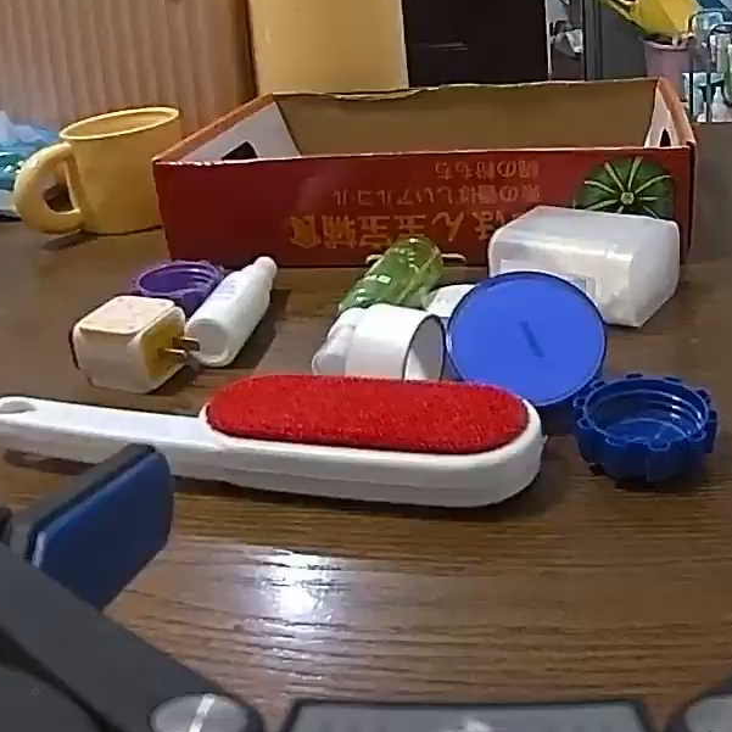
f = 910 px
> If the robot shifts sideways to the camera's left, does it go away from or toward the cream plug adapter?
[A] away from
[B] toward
[B]
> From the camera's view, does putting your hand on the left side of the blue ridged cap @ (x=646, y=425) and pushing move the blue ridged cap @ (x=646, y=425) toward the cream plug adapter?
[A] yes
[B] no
[B]
